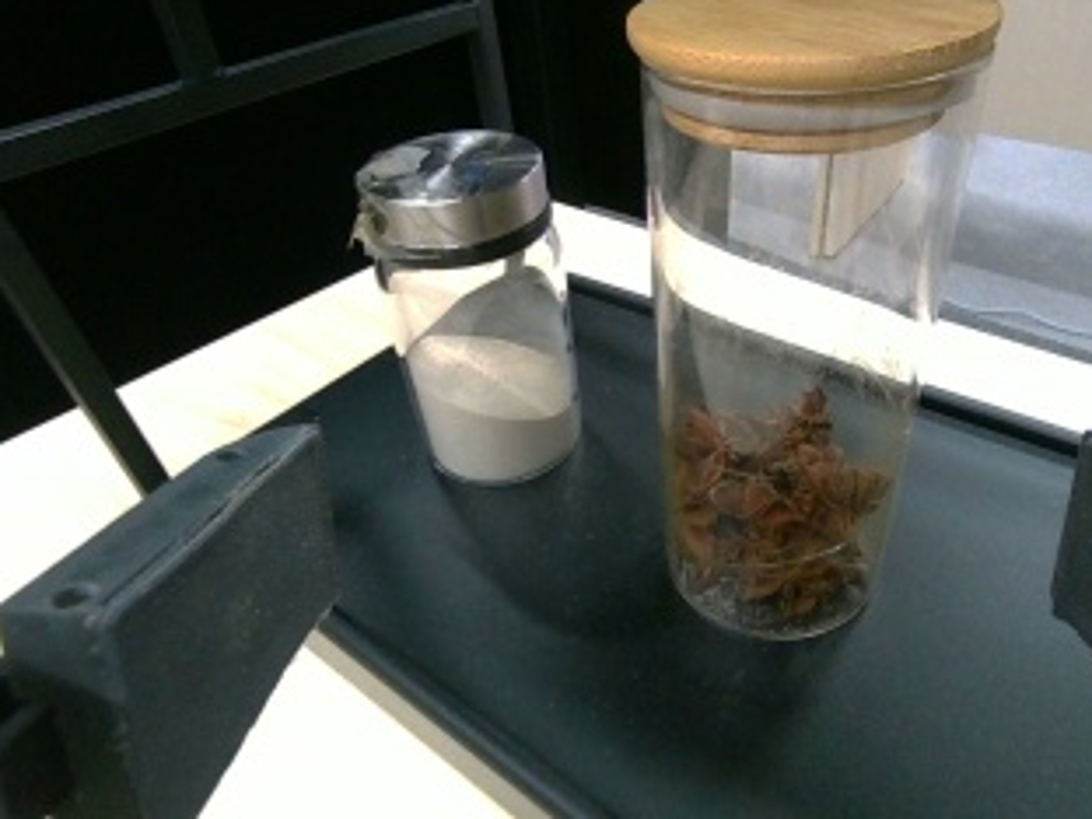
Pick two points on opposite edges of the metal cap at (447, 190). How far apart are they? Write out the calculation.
Real span ≈ 5.1 cm
Edge pixels: (362, 199), (543, 181)
Apparent span = √((543 − 362)² + (199 − 181)²) = 182 px
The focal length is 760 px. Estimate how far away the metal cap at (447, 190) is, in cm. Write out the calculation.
Depth = focal length × real span ÷ apparent span = 760 × 5.1 ÷ 182 = 21.3 cm
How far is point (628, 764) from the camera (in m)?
0.190
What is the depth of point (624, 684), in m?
0.207
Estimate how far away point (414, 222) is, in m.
0.207
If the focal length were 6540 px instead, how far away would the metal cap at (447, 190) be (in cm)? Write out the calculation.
Depth = focal length × real span ÷ apparent span = 6540 × 5.1 ÷ 182 = 183.3 cm
